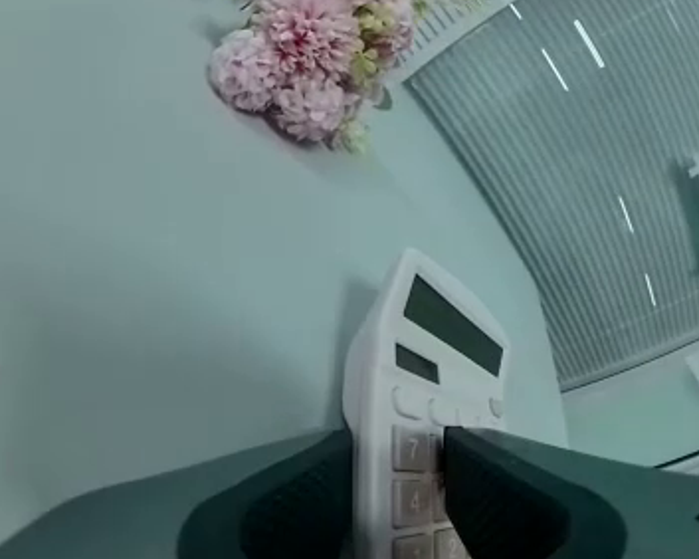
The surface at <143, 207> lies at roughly 0.098 m from the camera.
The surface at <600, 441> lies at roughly 0.887 m from the camera.
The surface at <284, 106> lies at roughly 0.157 m from the camera.
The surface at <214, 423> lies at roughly 0.084 m from the camera.
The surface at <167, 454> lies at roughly 0.071 m from the camera.
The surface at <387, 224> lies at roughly 0.224 m from the camera.
